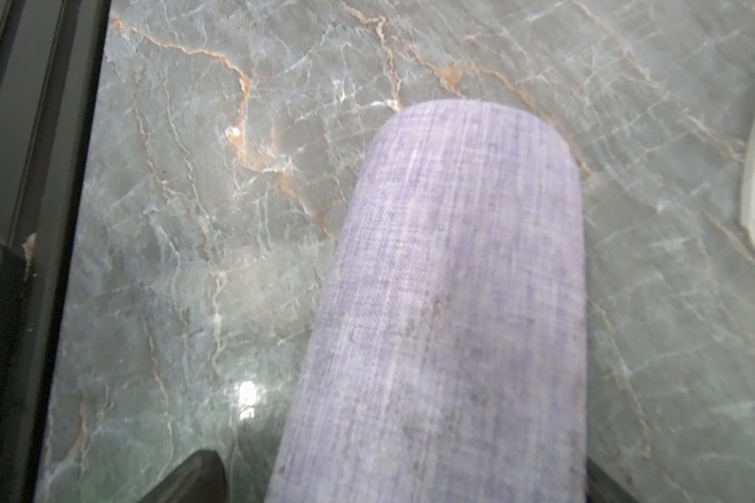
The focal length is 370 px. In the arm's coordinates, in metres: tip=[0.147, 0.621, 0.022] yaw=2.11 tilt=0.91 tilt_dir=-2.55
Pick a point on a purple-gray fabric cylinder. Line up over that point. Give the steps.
Purple-gray fabric cylinder: pixel (425, 484)
Going straight down, the gripper lands at: (378, 465)
Gap right in the image ≈ 0.011 m
Gap up in the image ≈ -0.002 m
Image right, in the arm's axes = (cos(yaw), sin(yaw)) = (cos(2.11), sin(2.11)) = (-0.513, 0.858)
Image up, in the arm's axes = (-sin(yaw), cos(yaw)) = (-0.858, -0.513)
Move = gap right × image right + gap up × image up = 0.011 × (-0.513, 0.858) + (-0.002) × (-0.858, -0.513) = (-0.004, 0.010) m
Goal = tip + move = (0.147, 0.621) + (-0.004, 0.010) = (0.143, 0.631) m
Length of the move = √((-0.004)² + 0.010²) = 0.011 m
Lined up before the move (within 0.02 m)? 0.011 < 0.02, so yes
